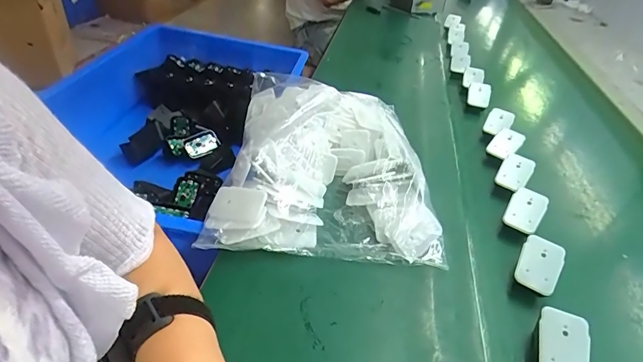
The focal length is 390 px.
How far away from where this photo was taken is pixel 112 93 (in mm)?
824

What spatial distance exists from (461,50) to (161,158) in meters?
0.677

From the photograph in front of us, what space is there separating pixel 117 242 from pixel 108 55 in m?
0.679

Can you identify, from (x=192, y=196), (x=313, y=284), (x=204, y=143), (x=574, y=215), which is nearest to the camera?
(x=313, y=284)

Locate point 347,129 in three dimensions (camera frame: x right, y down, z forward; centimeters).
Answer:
(3.8, -7.5, 56.9)

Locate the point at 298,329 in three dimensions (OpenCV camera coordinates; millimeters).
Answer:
(-23, 148, 392)

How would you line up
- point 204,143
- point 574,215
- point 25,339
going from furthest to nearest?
point 204,143
point 574,215
point 25,339

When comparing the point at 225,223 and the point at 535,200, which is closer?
the point at 225,223

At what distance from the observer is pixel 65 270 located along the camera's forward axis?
0.211 metres

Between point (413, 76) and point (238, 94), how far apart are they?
1.293ft

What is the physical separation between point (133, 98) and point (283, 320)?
2.095 feet

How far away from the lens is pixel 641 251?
71.0 cm

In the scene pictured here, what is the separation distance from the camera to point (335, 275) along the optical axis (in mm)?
441

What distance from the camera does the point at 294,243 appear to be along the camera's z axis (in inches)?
18.07

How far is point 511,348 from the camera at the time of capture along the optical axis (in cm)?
39.8

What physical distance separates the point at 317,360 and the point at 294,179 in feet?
0.698

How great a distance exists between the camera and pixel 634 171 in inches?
30.69

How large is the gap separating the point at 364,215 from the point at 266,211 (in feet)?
0.430

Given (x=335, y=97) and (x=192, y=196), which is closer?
(x=335, y=97)

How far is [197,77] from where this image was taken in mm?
859

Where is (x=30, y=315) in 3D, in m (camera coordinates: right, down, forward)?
(-0.146, 0.067, 0.196)

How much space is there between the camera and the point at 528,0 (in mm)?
1173
